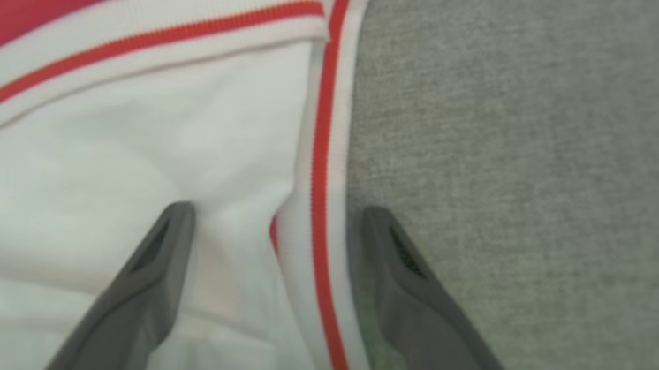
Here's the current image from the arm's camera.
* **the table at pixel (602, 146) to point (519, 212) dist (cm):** 2.3
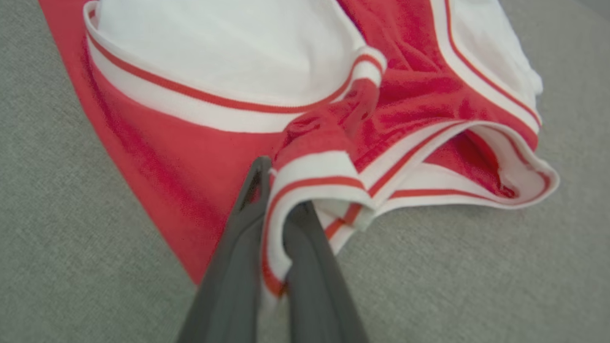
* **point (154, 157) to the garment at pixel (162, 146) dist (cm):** 0.9
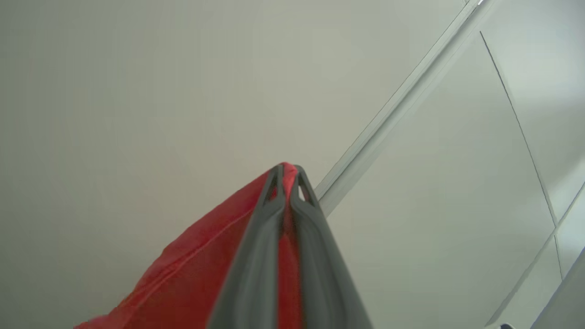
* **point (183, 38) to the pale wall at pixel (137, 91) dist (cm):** 9.7
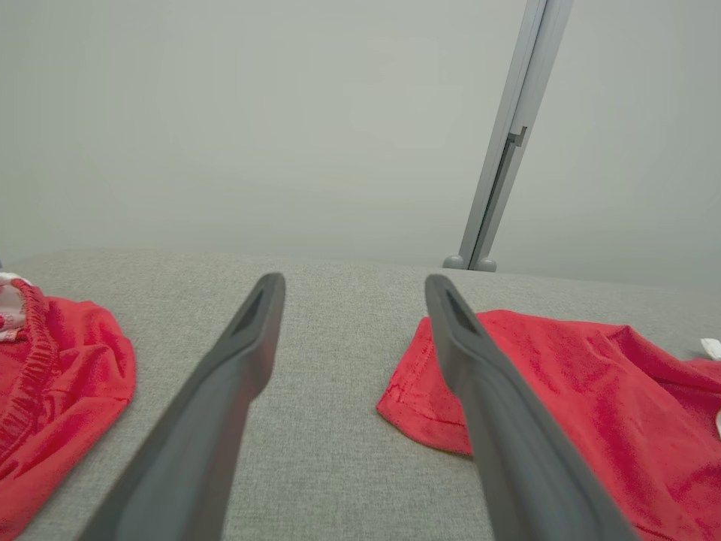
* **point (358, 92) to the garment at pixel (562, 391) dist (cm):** 52.5
